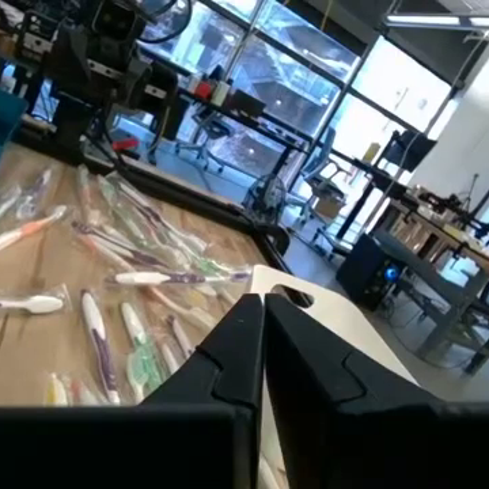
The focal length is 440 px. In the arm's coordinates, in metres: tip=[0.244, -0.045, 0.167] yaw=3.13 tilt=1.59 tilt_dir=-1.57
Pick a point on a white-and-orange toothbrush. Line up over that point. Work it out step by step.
White-and-orange toothbrush: at (34, 226)
Spot straight below the gripper: below the image
Error right in the image ~ -0.154 m
Error up in the image ~ 0.338 m
Image right, in the arm's axes = (cos(yaw), sin(yaw)) = (cos(3.13), sin(3.13)) = (-1.000, 0.012)
Image up, in the arm's axes = (-sin(yaw), cos(yaw)) = (-0.012, -1.000)
Move = error right * image right + error up * image up = -0.154 * (-1.000, 0.012) + 0.338 * (-0.012, -1.000) = (0.150, -0.340) m
New position = tip + move = (0.244, -0.045) + (0.150, -0.340) = (0.394, -0.385) m
Length of the move = sqrt(0.150**2 + (-0.340)**2) = 0.372 m
Lined up to begin with (within 0.02 m)? 0.372 >= 0.02, so no
